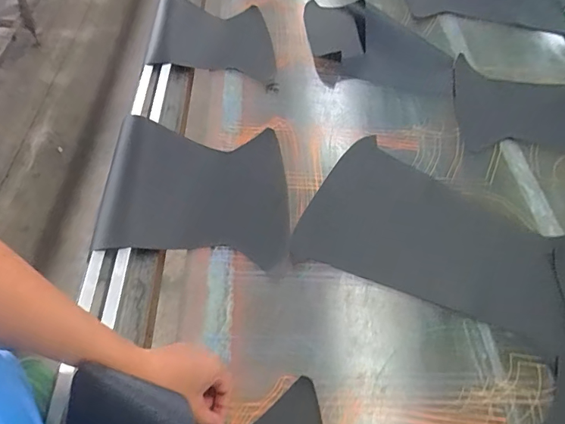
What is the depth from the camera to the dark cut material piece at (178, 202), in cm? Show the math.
Edges: (105, 183), (289, 204)
Real size across the view ≈ 33.4 cm
Apparent size = √((289 - 105)² + (204 - 183)²) = 185 px
Focal length ≈ 440 px
Depth = focal length · real size / apparent size = 440 · 33.4 / 185 = 79.4 cm
